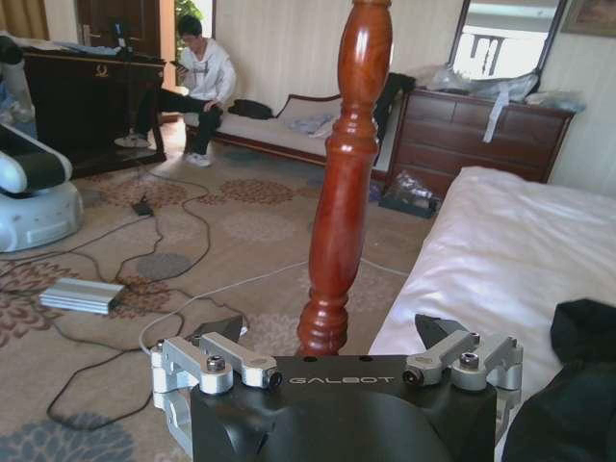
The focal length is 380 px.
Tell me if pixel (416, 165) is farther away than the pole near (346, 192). yep
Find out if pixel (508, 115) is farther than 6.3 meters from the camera nope
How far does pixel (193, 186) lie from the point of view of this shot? Roughly 2.85 meters from the viewpoint.
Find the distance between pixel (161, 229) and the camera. It's roughly 2.12 meters from the lens.
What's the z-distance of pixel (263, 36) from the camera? That's 3.75 meters.
